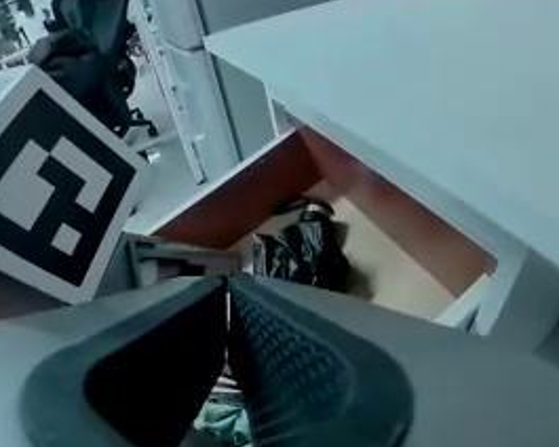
As far as I can tell, the umbrella at x=302, y=247 is 345 mm from the camera.
The additional distance from the camera to the surface at x=420, y=222, beyond the surface at x=277, y=386, is 170 mm.
The distance of the umbrella at x=302, y=247 from the surface at x=268, y=302 is about 247 mm.
Along the camera's viewing axis, the surface at x=58, y=102 is 89 mm out.
As for the surface at x=106, y=89 and the surface at x=285, y=165, the farther away is the surface at x=106, y=89.
Between the surface at x=268, y=302 and the surface at x=344, y=226, the one lying at greater depth is the surface at x=344, y=226.
